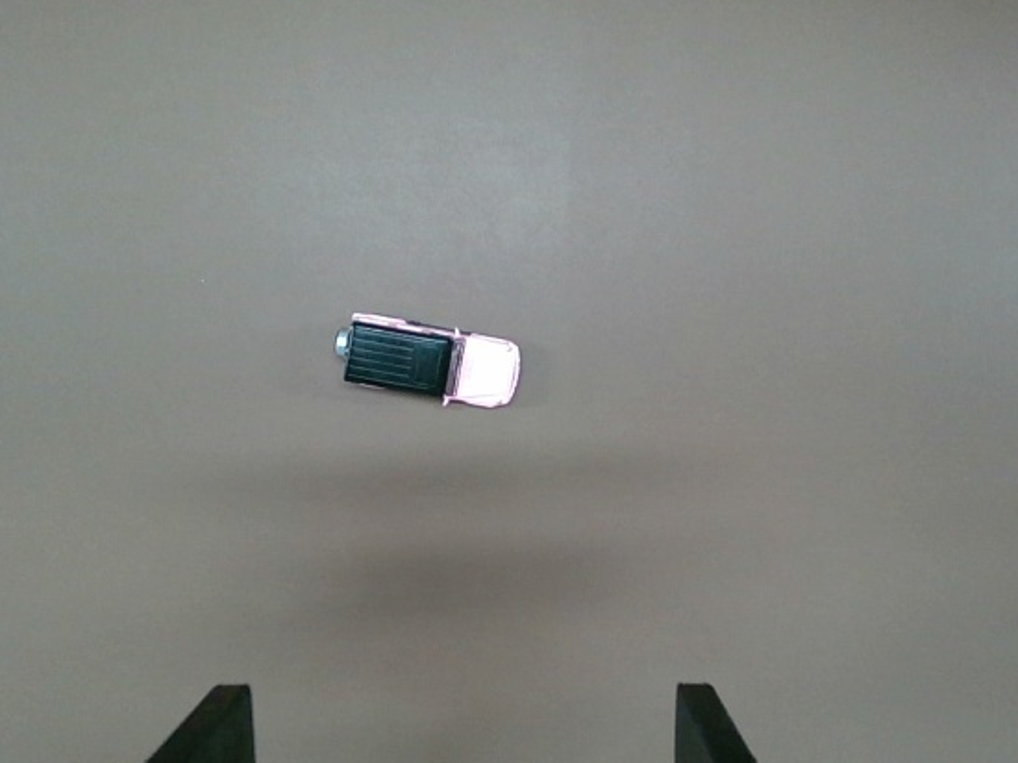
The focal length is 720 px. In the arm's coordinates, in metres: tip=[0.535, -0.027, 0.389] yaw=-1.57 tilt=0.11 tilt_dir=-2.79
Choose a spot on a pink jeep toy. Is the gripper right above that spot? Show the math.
Pink jeep toy: pixel (426, 363)
Spot straight below the gripper: (477, 410)
Offset right in the picture ~ -0.033 m
Offset up in the picture ~ 0.042 m
Picture right, in the arm's axes = (cos(yaw), sin(yaw)) = (cos(-1.57), sin(-1.57)) = (0.001, -1.000)
Picture up, in the arm's axes = (-sin(yaw), cos(yaw)) = (1.000, 0.001)
Move = offset right * picture right + offset up * picture up = -0.033 * (0.001, -1.000) + 0.042 * (1.000, 0.001) = (0.042, 0.033) m
Goal = tip + move = (0.535, -0.027) + (0.042, 0.033) = (0.577, 0.006) m
Length of the move = sqrt(0.042**2 + 0.033**2) = 0.053 m
Lined up (within 0.02 m)? 0.053 >= 0.02, so no
